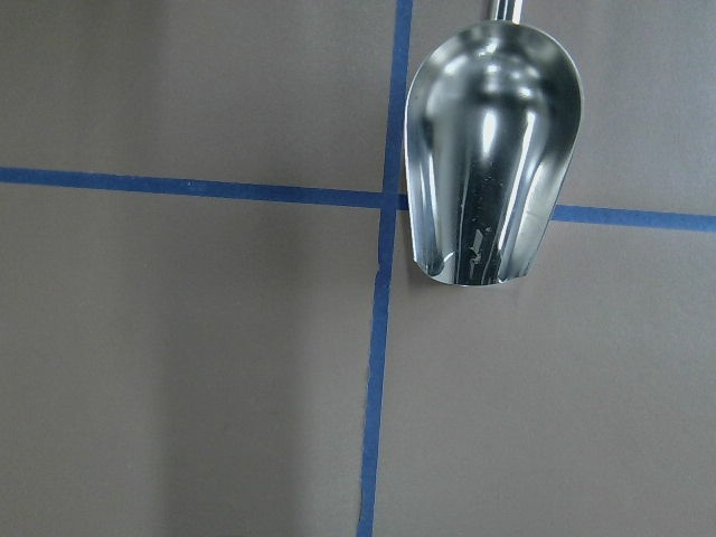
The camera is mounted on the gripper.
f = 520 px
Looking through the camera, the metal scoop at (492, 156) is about 0.29 m away.
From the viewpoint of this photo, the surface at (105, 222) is 0.32 m away.
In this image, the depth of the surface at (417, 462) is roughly 0.33 m.
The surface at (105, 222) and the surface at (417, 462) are 0.25 m apart.
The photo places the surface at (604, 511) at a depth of 0.33 m.
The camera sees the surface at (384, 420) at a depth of 0.33 m.
